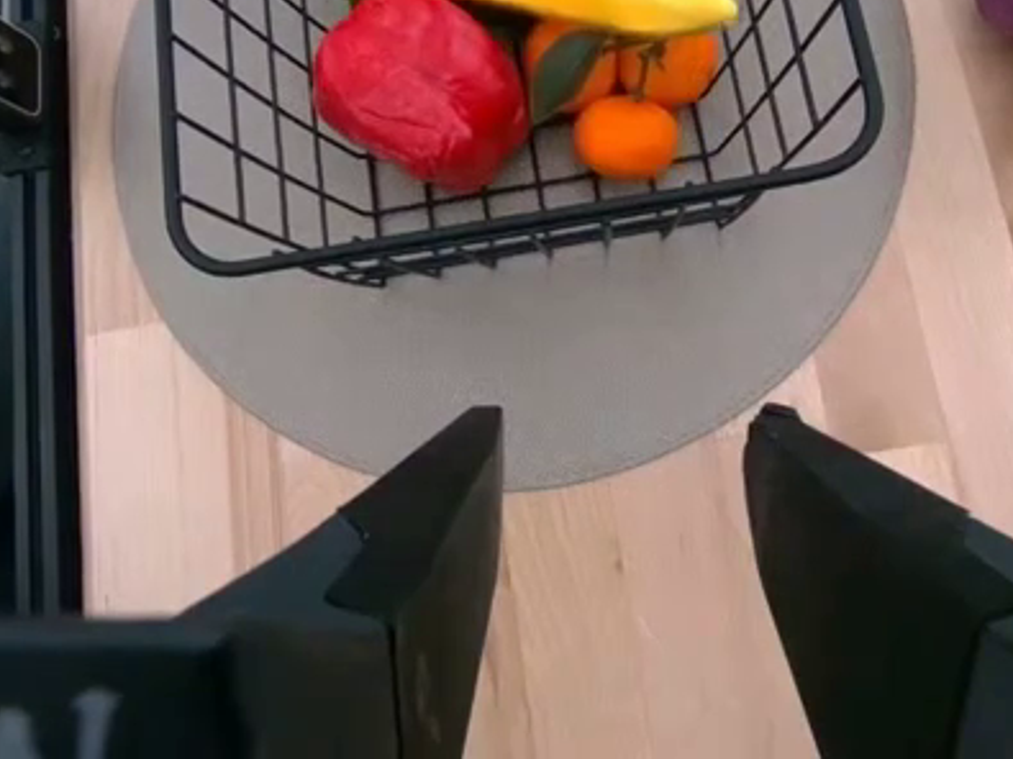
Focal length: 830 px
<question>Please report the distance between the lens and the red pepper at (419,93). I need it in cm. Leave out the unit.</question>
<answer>31.7</answer>
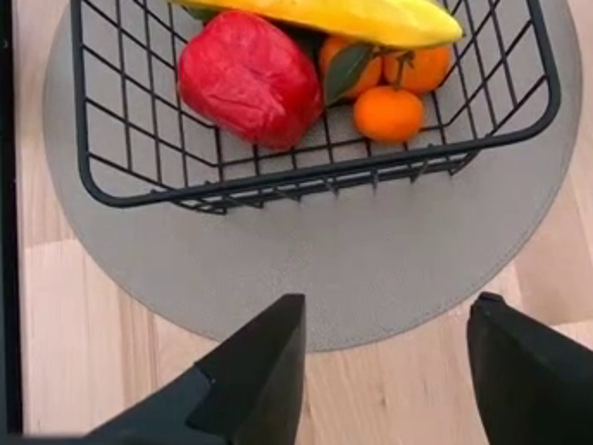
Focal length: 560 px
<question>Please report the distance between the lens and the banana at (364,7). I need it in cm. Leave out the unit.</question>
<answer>30.4</answer>
